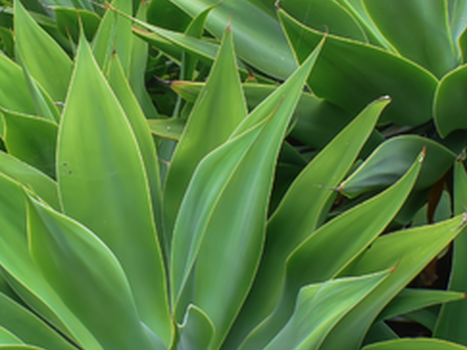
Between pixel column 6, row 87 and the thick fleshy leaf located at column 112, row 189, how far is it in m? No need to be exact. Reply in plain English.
Close to 0.4 metres.

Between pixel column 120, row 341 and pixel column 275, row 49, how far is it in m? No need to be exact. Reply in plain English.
Close to 0.6 metres.

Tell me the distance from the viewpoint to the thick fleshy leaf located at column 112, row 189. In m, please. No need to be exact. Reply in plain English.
It's 1.5 metres away.

